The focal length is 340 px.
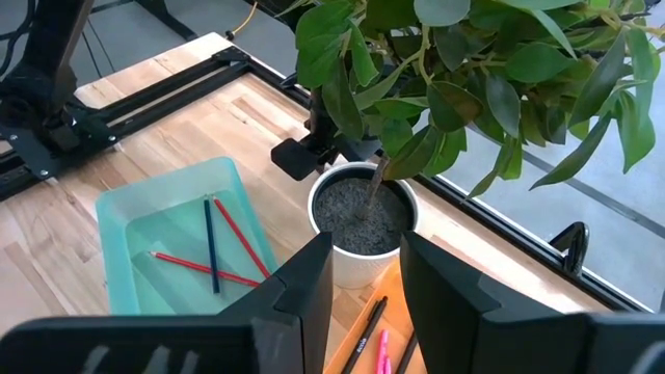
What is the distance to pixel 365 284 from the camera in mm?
462

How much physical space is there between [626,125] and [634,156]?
2.5cm

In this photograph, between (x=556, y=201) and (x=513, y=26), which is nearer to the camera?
(x=513, y=26)

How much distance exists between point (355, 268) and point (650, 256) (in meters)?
1.93

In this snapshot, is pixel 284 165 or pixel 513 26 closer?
pixel 513 26

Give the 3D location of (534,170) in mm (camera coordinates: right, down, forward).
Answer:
(1088, -90, 1863)

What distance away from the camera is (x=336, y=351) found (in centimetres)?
42.6

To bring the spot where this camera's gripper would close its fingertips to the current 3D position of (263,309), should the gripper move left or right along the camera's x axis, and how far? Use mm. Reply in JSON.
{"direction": "left", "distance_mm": 24}

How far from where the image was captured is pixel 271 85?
0.72 m

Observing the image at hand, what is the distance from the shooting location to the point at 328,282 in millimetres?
87

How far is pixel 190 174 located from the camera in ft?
1.65

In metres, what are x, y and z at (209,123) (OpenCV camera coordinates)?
(-0.248, -0.122, 0.643)

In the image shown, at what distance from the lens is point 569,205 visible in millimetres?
1737

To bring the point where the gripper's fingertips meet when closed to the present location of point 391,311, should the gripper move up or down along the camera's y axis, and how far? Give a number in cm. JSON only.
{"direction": "down", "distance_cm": 15.1}

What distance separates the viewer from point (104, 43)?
85.54 inches

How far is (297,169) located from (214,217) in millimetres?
155

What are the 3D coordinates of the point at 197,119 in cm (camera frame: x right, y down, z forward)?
(-27.1, -12.9, 64.6)

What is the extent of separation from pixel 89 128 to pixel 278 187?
0.34 m

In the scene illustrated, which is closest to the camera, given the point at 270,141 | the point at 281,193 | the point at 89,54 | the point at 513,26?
the point at 513,26

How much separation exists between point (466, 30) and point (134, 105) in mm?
664

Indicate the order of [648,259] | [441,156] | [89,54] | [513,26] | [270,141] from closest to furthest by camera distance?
1. [513,26]
2. [441,156]
3. [270,141]
4. [648,259]
5. [89,54]

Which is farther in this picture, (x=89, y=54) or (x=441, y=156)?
(x=89, y=54)

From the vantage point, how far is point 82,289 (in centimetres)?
43.9

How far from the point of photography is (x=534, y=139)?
0.21m

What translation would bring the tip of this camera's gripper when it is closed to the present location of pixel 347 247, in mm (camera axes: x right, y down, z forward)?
(-1, 51, 274)

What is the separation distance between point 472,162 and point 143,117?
1594mm

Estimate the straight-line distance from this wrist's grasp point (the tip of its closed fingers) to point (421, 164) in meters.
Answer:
0.10
